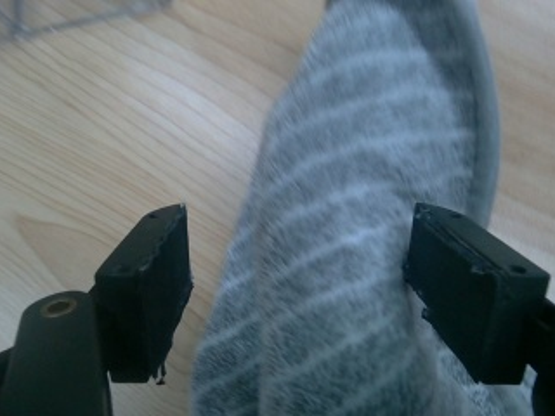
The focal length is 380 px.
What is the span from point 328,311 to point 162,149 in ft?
0.36

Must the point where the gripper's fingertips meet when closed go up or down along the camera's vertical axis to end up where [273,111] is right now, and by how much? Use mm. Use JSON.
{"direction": "up", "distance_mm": 46}

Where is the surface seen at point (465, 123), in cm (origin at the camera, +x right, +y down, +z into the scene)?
(7.6, -3.4, 15.5)

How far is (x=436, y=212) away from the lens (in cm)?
9.5

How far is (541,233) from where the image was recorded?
0.15 meters

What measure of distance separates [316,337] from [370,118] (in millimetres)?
86

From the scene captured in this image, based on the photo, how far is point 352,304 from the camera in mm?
95

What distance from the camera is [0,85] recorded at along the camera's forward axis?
0.18 metres

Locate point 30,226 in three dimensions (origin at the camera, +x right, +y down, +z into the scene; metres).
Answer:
(-0.109, 0.008, 0.162)

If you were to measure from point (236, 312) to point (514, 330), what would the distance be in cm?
8.4

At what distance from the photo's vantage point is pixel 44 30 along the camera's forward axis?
187 millimetres

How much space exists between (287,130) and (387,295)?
0.227 ft

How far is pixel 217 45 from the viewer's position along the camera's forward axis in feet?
0.59

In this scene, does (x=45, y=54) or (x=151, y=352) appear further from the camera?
(x=45, y=54)

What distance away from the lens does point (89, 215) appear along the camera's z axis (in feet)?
0.53

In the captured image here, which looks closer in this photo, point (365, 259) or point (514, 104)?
point (365, 259)

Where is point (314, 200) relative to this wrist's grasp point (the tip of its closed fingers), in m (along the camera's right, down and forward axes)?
(0.006, -0.009, 0.005)

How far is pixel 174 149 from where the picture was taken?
16.8 centimetres

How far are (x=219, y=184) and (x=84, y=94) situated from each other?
0.08m

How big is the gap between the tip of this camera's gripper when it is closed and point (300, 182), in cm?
1.8

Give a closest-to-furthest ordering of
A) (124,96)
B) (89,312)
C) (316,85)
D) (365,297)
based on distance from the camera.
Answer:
(89,312) → (365,297) → (316,85) → (124,96)

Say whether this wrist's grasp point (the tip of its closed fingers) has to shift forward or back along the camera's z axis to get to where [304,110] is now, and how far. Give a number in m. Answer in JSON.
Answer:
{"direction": "forward", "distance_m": 0.030}

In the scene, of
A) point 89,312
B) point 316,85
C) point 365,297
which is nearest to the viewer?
point 89,312

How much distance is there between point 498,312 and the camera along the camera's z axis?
0.07 metres

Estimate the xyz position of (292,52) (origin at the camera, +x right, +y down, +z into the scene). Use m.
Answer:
(0.007, -0.073, 0.177)

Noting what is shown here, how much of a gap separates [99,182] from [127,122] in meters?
0.03

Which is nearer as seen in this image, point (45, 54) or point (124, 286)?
point (124, 286)
